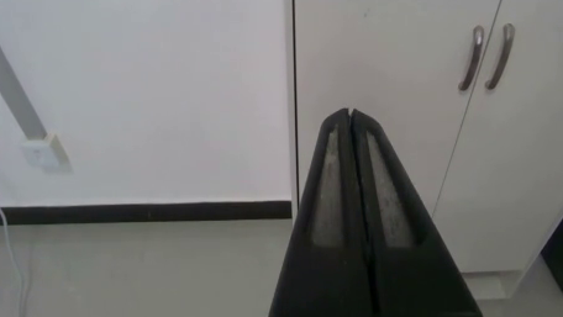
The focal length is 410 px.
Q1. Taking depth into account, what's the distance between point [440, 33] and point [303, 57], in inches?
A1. 6.0 in

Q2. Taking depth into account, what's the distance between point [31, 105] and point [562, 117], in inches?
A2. 35.5 in

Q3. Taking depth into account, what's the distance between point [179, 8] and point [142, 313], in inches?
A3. 24.6 in

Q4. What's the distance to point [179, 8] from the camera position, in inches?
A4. I'd estimate 26.2 in.

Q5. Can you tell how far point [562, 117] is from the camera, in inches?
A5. Close to 19.8 in.

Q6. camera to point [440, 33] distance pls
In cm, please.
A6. Looks like 42.0 cm.

